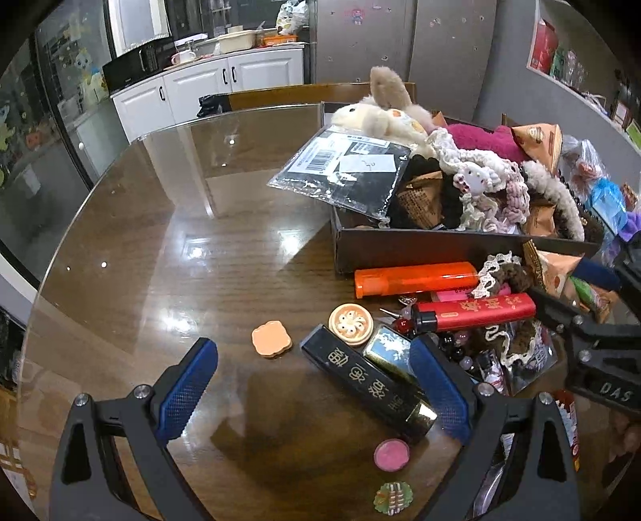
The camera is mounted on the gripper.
| the surface at (279, 311) range from camera (cm) | 14.5 |
| the surface at (192, 242) range from camera (cm) | 17.8 |
| the surface at (284, 67) range from camera (cm) | 109.8 |
| the surface at (178, 223) range from camera (cm) | 19.1 |
| the surface at (365, 229) range from camera (cm) | 12.0 |
| the surface at (349, 242) range from camera (cm) | 12.7 |
| camera-to-surface at (163, 174) distance (cm) | 24.1 |
| real distance the surface at (284, 67) to the surface at (365, 229) (cm) | 153.7 |
